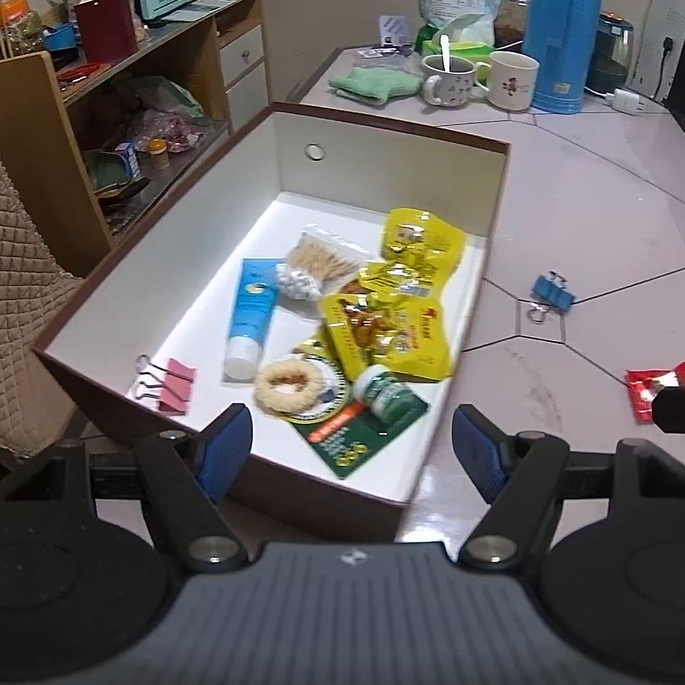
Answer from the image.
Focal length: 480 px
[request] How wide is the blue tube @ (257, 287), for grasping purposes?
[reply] 0.033 m.
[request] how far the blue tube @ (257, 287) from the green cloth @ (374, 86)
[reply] 0.452 m.
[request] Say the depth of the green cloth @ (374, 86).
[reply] 0.711 m.
